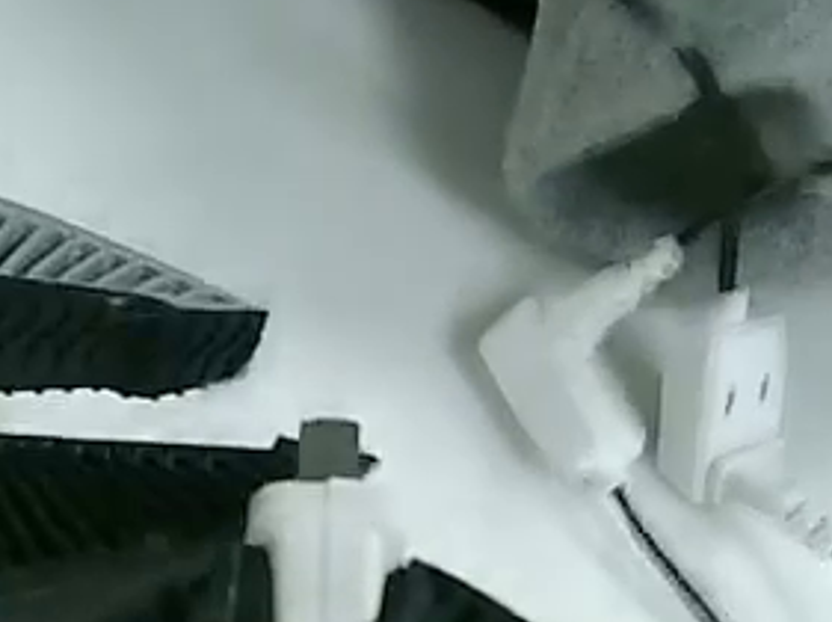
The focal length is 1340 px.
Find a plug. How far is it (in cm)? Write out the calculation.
Position in the image: (540, 350)
Endpoints: (574, 288), (642, 452)
Apparent size = √((642 - 574)² + (452 - 288)²) = 178 px
Real size ≈ 4.9 cm
Distance = focal length · real size / apparent size = 1340 · 4.9 / 178 = 36.9 cm
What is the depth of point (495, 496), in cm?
37.4
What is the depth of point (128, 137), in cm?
43.0
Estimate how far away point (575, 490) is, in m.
0.383
